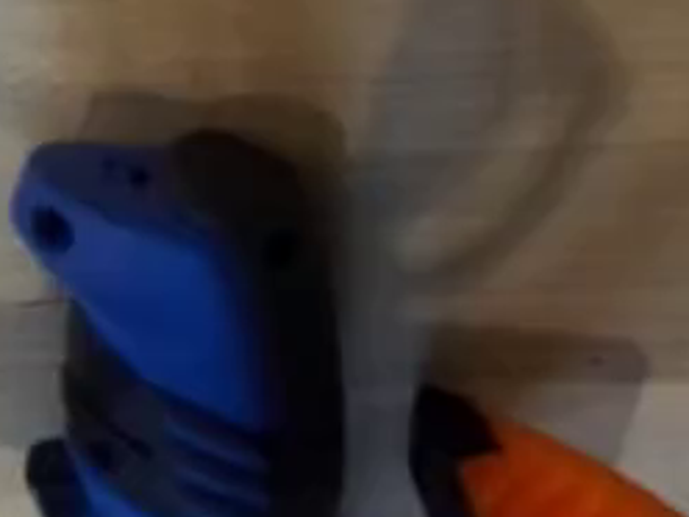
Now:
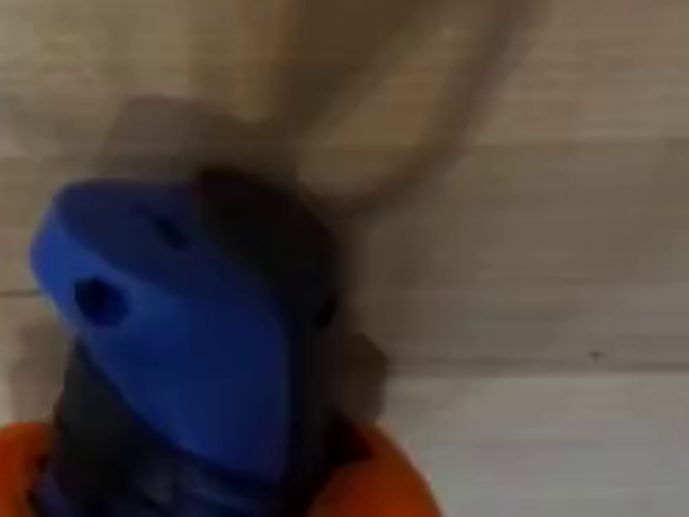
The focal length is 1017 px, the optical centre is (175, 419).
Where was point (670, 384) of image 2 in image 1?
[677, 391]
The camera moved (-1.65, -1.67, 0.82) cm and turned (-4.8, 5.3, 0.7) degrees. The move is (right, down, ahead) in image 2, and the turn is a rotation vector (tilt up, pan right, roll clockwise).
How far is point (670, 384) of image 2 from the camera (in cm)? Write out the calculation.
Match in image 1: (677, 391)
Lens distortion: small
Without the rotation = (677, 391) rotated by (4.8, -5.3, -0.7) degrees = (566, 303)
Disparity in x = 566 − 670 = -104 px
Pixels from centre = 566 − 175 = 391 px
Depth = (focal length × move right − pixels from centre × move ahead) ÷ disparity = (1017 × (-1.65) − 391 × 0.82) ÷ (-104) = (-1678.05 − 320.62) ÷ (-104) = -1998.67 ÷ (-104) = 19.2 cm
